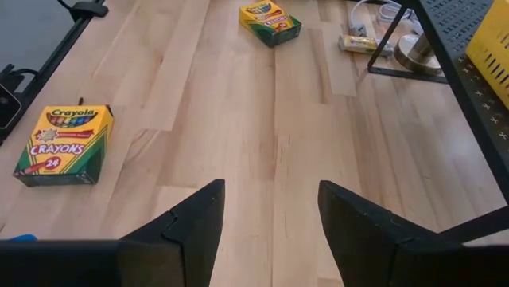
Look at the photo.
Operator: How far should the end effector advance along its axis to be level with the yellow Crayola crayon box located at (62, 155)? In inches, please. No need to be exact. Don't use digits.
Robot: six inches
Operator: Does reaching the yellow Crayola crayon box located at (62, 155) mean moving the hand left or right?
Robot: left
